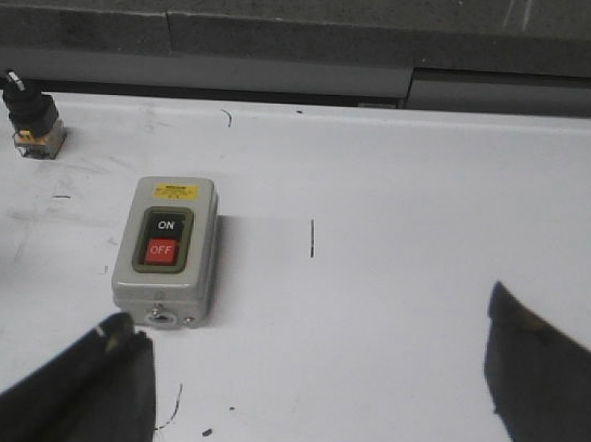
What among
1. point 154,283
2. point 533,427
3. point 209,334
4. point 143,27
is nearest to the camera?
point 533,427

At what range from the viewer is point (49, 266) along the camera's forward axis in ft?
1.313

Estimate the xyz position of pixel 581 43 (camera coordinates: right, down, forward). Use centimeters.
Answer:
(24.8, -15.4, 45.7)

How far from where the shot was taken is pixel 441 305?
0.394m

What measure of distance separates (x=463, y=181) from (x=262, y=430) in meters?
0.274

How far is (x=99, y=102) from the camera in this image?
1.690ft

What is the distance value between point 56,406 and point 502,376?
8.1 cm

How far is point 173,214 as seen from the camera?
368 millimetres

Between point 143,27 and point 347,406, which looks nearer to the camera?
point 347,406

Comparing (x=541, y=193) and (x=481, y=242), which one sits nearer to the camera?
(x=481, y=242)

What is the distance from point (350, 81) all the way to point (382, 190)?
12.4 cm

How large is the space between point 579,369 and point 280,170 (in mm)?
397

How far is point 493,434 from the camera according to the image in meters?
0.339

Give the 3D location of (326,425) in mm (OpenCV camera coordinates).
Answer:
(19, 127, 338)

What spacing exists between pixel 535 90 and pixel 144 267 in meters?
0.403

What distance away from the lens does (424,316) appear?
0.387 m

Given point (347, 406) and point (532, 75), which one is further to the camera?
point (532, 75)

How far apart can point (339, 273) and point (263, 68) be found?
219 millimetres

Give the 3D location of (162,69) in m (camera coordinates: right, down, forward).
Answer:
(-0.127, -0.145, 0.509)

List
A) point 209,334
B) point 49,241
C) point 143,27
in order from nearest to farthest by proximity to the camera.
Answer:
1. point 209,334
2. point 49,241
3. point 143,27

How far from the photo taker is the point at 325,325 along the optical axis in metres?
0.380

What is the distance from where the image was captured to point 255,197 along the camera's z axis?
0.450 metres

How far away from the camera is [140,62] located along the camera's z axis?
1.645 ft
